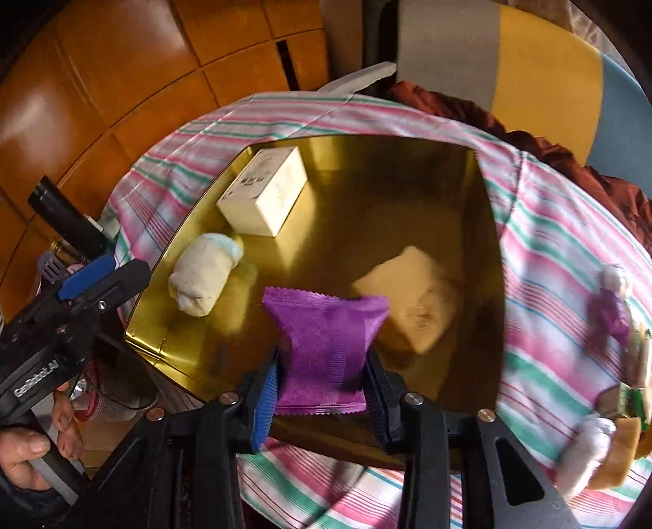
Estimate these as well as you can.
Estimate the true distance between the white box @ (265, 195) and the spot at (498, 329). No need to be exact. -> about 9 in
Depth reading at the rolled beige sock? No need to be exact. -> about 8 in
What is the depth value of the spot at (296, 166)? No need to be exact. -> about 10 in
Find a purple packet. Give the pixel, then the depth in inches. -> (326, 346), 4 in
